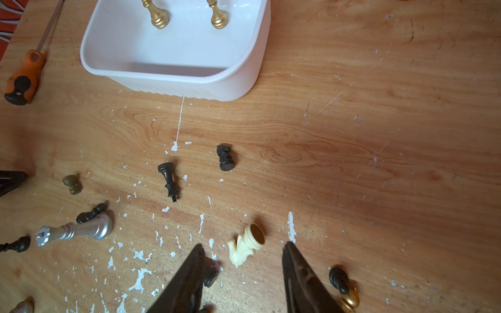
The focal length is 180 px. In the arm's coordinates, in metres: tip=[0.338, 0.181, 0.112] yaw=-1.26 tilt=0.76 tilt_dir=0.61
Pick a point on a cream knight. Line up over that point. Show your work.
Cream knight: at (253, 236)
Spot straight below the gripper: (271, 228)
Gap right in the image ≈ -0.014 m
Gap up in the image ≈ -0.005 m
Image right, in the arm's axes = (cos(yaw), sin(yaw)) = (cos(-1.26), sin(-1.26)) = (0.306, -0.952)
Image up, in the arm's axes = (-sin(yaw), cos(yaw)) = (0.952, 0.306)
Move = gap right × image right + gap up × image up = -0.014 × (0.306, -0.952) + (-0.005) × (0.952, 0.306) = (-0.009, 0.012) m
Goal = tip + move = (0.338, 0.181) + (-0.009, 0.012) = (0.329, 0.193) m
Distance to move = √((-0.009)² + 0.012²) = 0.015 m
Lined up to begin with (within 0.02 m)? 0.015 < 0.02, so yes
